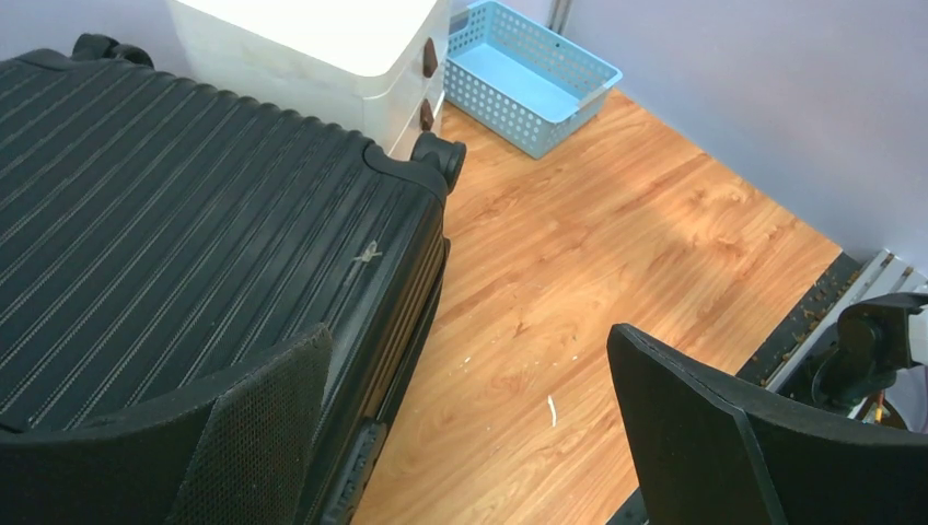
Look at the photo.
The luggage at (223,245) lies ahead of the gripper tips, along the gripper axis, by 12 cm.
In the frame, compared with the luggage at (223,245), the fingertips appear lower.
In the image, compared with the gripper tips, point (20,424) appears lower.
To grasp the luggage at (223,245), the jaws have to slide left.
